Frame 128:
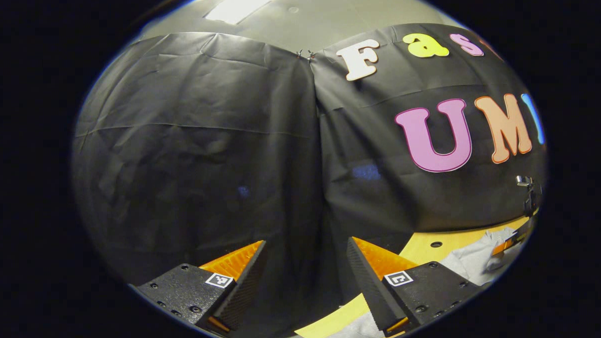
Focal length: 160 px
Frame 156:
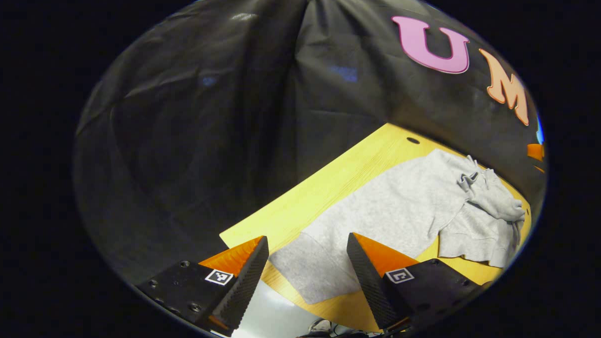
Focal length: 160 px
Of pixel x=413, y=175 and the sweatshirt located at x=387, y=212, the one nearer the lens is the sweatshirt located at x=387, y=212.
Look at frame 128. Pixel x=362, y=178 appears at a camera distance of 719 mm.
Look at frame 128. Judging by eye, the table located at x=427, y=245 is 424 mm from the camera.
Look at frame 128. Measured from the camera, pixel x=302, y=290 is 502 mm away.
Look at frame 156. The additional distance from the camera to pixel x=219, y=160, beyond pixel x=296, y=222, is 242 mm.
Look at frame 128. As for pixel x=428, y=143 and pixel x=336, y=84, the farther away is pixel x=336, y=84.
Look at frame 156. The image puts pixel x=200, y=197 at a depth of 419 mm.
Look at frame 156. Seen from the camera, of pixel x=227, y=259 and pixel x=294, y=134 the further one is pixel x=294, y=134.
